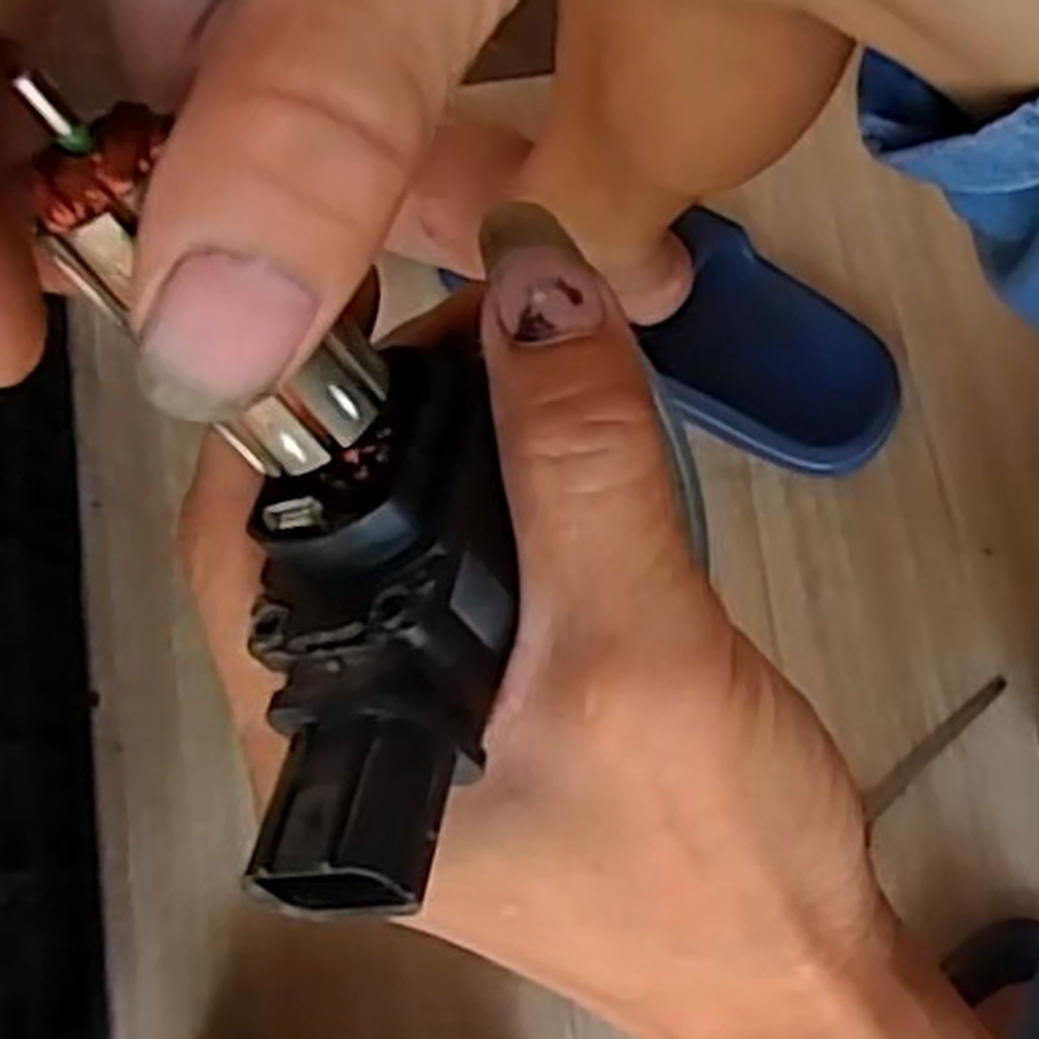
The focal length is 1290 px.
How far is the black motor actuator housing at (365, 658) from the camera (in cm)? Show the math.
Endpoints: (387, 347), (379, 914)
True span ≈ 7.4 cm
Span in pixels = √((387 - 379)² + (914 - 347)²) = 567 px
Depth = focal length × true span / span in pixels = 1290 × 7.4 / 567 = 16.8 cm
